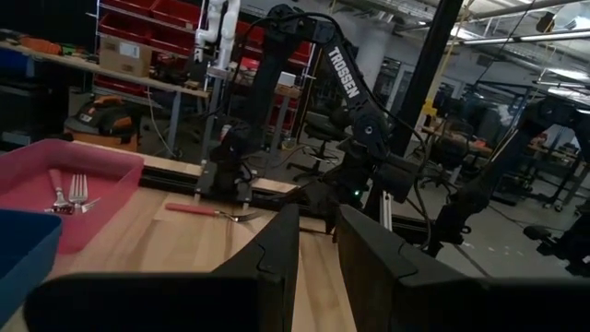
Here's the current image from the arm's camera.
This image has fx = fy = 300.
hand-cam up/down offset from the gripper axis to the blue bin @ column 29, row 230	Down: 0.144 meters.
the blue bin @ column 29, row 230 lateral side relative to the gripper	Left.
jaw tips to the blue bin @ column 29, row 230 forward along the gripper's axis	0.225 meters.
